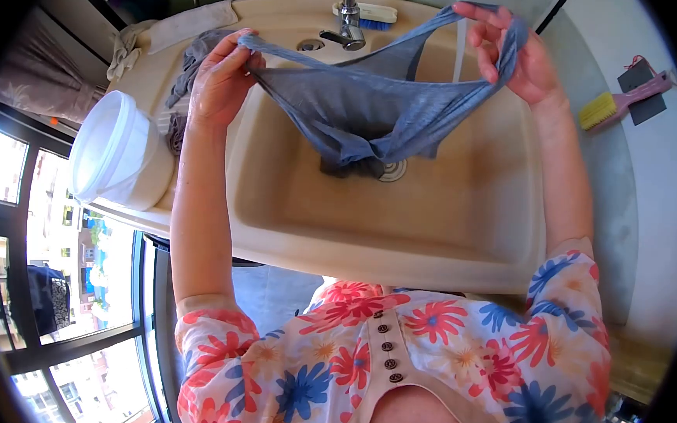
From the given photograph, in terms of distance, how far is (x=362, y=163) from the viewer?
615 millimetres

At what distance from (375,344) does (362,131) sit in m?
0.397

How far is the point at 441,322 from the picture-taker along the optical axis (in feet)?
0.691

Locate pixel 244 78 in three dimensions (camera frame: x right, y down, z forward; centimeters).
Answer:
(-12.0, -17.0, 25.6)

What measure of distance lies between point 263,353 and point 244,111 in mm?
402

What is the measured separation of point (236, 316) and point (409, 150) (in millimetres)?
333

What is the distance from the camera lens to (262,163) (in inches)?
17.70

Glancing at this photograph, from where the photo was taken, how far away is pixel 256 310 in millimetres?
1221

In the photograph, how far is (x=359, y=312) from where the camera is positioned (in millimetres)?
295

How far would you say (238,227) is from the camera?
1.248 feet

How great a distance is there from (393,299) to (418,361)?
0.453ft

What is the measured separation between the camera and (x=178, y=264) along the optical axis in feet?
0.693

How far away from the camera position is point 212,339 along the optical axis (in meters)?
0.176

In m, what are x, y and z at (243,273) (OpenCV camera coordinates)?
(-0.505, 0.331, 1.179)

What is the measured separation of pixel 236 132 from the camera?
399 mm

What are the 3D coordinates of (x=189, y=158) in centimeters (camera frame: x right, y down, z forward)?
(-16.0, -5.7, 21.7)

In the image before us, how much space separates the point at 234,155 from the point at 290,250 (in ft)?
0.651

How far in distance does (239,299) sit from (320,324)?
43.11 inches
